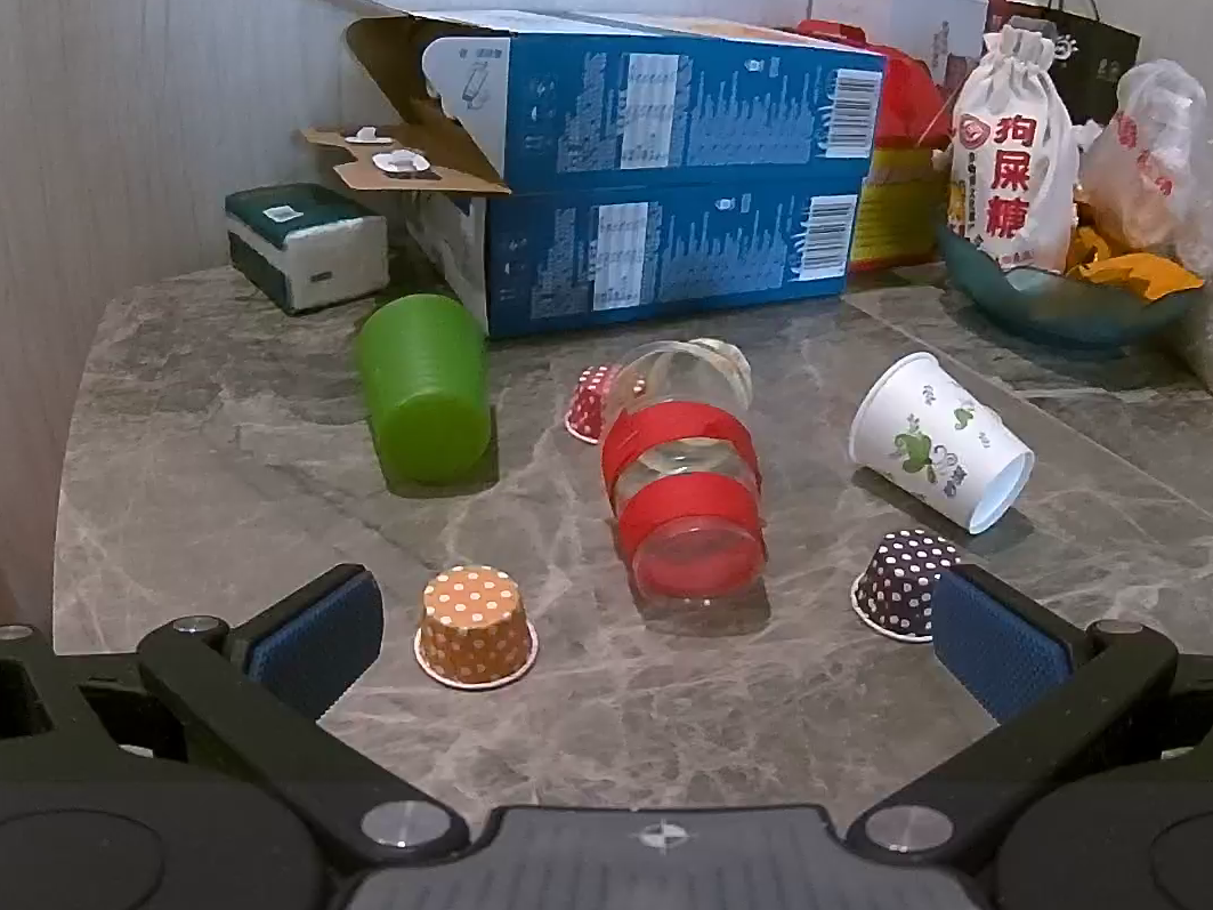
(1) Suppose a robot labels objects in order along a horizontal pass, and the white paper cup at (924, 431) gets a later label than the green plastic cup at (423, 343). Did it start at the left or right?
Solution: Left
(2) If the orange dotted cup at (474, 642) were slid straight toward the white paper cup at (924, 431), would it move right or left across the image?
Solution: Right
